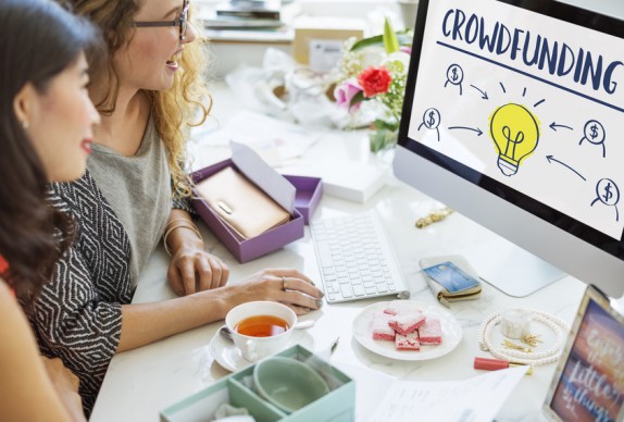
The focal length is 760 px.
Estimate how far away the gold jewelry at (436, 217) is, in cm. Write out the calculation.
Endpoints: (415, 226), (451, 209)
Real span ~ 8.6 cm
Span in the image = sqrt((451 - 415)**2 + (226 - 209)**2) = 40 px
Depth = focal length * real span / span in the image = 760 * 8.6 / 40 = 163.4 cm
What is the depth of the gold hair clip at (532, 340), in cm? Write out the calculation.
Endpoints: (520, 340), (542, 342)
Real span ~ 3.7 cm
Span in the image = sqrt((542 - 520)**2 + (342 - 340)**2) = 22 px
Depth = focal length * real span / span in the image = 760 * 3.7 / 22 = 127.8 cm
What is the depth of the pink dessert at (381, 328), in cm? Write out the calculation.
Endpoints: (383, 313), (383, 341)
Real span ~ 4.6 cm
Span in the image = 341 - 313 = 28 px
Depth = focal length * real span / span in the image = 760 * 4.6 / 28 = 124.9 cm
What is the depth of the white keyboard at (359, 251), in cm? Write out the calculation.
Endpoints: (349, 214), (368, 298)
Real span ~ 16.7 cm
Span in the image = sqrt((368 - 349)**2 + (298 - 214)**2) = 86 px
Depth = focal length * real span / span in the image = 760 * 16.7 / 86 = 147.6 cm
